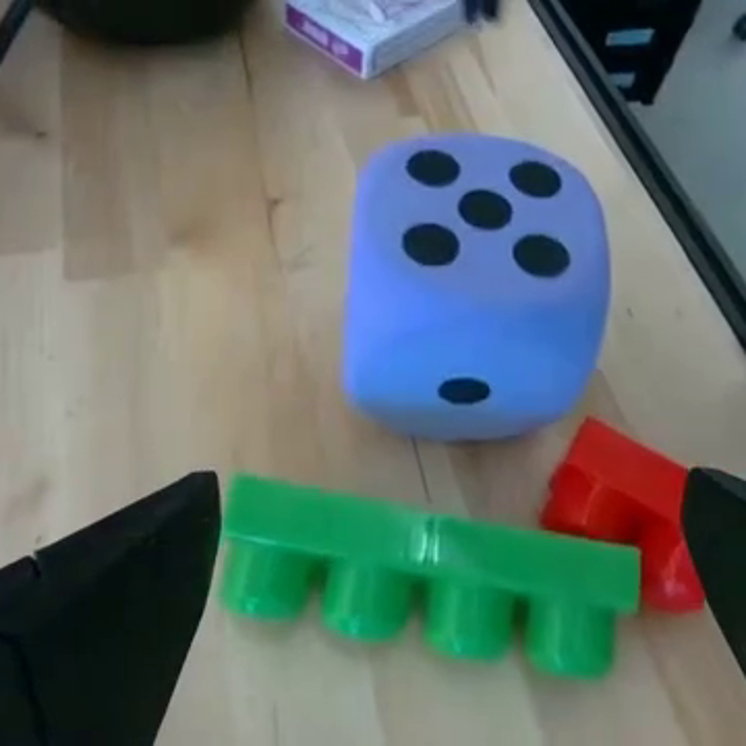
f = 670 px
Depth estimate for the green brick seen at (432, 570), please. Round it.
8 inches

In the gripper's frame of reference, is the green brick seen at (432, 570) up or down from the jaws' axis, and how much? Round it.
3 inches down

